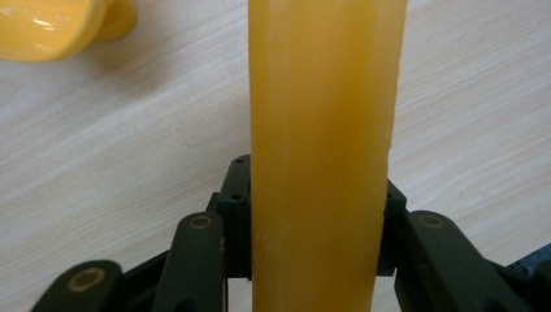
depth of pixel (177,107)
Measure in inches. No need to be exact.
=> The camera is 6 in from pixel (177,107).
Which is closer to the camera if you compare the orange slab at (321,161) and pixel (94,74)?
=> Closer: the orange slab at (321,161)
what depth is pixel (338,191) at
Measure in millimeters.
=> It's about 63 mm away.
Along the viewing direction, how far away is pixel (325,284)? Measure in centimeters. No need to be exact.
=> Looks like 7 cm.
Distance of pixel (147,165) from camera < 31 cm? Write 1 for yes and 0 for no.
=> 1
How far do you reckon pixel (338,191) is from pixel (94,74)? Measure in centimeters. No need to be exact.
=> Looks like 16 cm.
